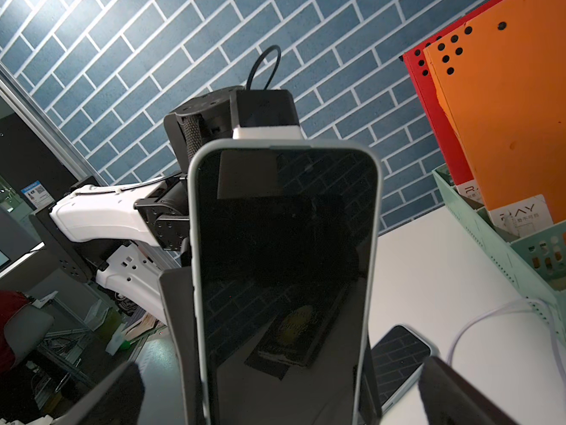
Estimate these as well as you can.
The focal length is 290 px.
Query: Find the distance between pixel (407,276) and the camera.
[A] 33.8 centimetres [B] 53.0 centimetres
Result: [B] 53.0 centimetres
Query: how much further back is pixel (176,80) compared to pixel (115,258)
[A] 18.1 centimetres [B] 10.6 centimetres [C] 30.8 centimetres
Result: [A] 18.1 centimetres
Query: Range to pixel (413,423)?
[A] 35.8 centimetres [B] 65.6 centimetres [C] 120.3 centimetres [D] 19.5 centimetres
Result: [A] 35.8 centimetres
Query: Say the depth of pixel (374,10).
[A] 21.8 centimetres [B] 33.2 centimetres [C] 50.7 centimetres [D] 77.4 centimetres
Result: [C] 50.7 centimetres
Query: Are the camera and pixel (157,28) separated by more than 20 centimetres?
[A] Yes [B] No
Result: [A] Yes
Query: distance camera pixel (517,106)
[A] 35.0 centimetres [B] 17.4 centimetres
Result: [A] 35.0 centimetres
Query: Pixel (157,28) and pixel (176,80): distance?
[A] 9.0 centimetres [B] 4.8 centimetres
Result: [A] 9.0 centimetres
